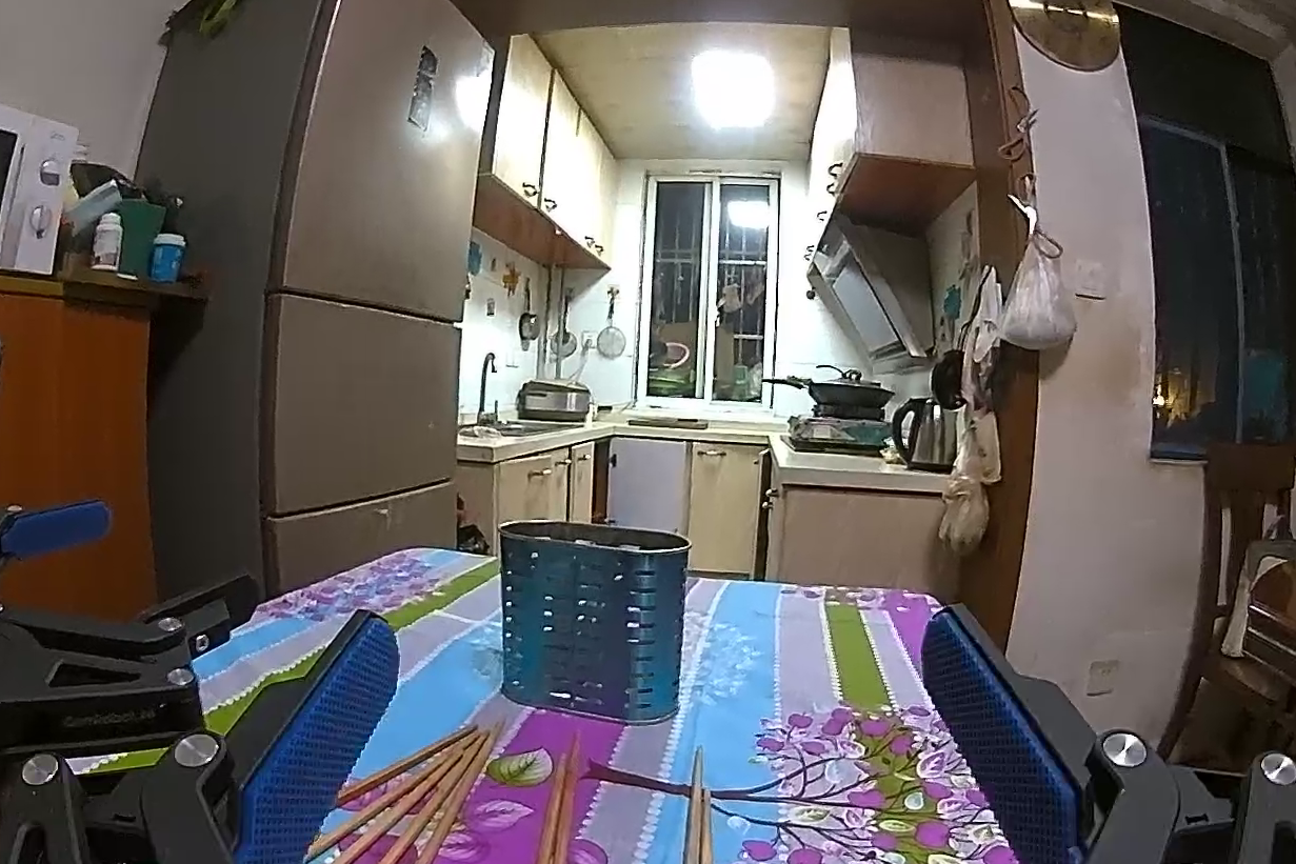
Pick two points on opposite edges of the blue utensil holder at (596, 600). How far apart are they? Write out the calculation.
True size ≈ 13.9 cm
Edge pixels: (503, 616), (682, 627)
Apparent size = √((682 - 503)² + (627 - 616)²) = 179 px
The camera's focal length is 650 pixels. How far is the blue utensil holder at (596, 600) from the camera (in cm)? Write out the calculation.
Distance from the camera = focal length · true size / apparent size = 650 · 13.9 / 179 = 50.5 cm
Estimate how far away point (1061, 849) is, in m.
0.06
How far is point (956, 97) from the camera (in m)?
1.56
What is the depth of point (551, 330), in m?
3.63
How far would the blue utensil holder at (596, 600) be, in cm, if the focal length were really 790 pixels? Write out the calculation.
Distance from the camera = focal length · true size / apparent size = 790 · 13.9 / 179 = 61.3 cm
